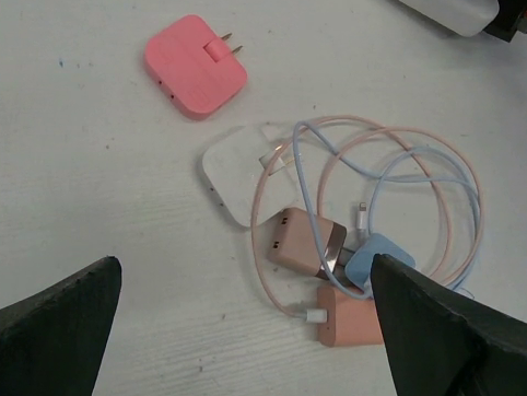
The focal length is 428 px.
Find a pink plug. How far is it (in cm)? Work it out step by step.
Location: (195, 66)
Opposite edges: (168, 28), (228, 101)
Size in the image = √((228 − 168)² + (101 − 28)²) = 94 px
True size ≈ 6.5 cm
Distance from the camera = focal length × true size / size in the image = 428 × 6.5 / 94 = 29.6 cm
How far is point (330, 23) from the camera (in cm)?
36.7
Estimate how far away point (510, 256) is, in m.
0.398
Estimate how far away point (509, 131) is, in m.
0.425
